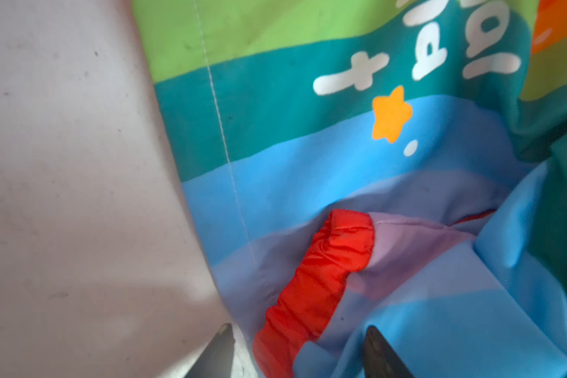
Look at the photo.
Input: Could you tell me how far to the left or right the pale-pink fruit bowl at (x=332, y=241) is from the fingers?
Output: no pale-pink fruit bowl visible
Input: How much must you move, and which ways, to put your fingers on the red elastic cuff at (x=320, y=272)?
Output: right 0.01 m, up 0.01 m and forward 0.02 m
